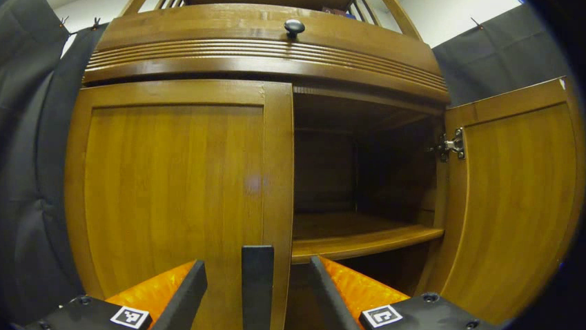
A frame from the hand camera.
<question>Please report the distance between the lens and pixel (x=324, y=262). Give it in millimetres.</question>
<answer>Approx. 143 millimetres.</answer>
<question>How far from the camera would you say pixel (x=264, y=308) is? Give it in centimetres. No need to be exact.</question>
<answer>Approx. 18 centimetres.</answer>
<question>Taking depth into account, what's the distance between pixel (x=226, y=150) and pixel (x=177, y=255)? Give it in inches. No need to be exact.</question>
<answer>Approx. 6 inches.</answer>
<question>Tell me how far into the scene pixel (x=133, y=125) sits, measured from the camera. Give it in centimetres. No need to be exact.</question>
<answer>Approx. 19 centimetres.</answer>
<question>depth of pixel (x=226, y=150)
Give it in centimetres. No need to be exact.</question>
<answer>Approx. 22 centimetres.</answer>
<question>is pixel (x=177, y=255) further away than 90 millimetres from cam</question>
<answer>Yep.</answer>
